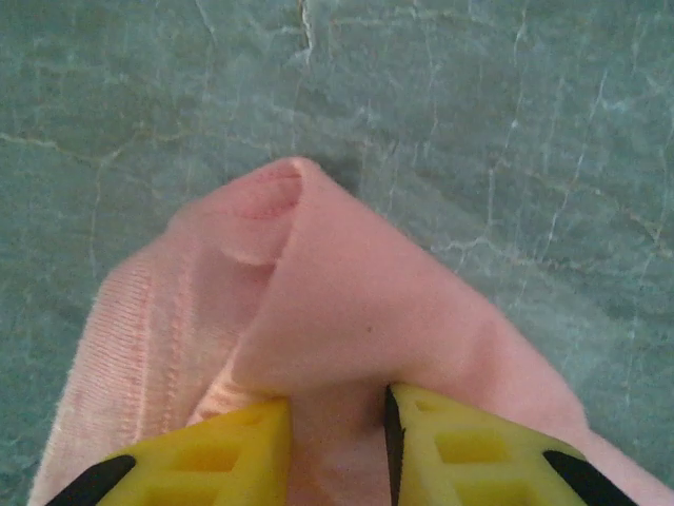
Query: Please report the distance between the lens and point 630,245.
Result: Looking through the camera, point 630,245 is about 10.1 centimeters away.
Query: Give me the depth of point 116,257.
Result: The range from the camera to point 116,257 is 9.0 centimeters.
Query: Point 493,197 — depth?
Result: The estimated depth of point 493,197 from the camera is 9.6 centimeters.
Query: Tell me the distance between point 509,355 and point 493,197.
Result: The straight-line distance between point 509,355 and point 493,197 is 3.6 centimeters.
Query: Tell me how far into the scene point 418,316 sits, measured from the camera.
Result: Point 418,316 appears at a camera distance of 8.8 centimeters.
Query: Estimate how far from the lens point 175,323 is.
Result: Relative to the camera, point 175,323 sits at a depth of 8.6 centimeters.
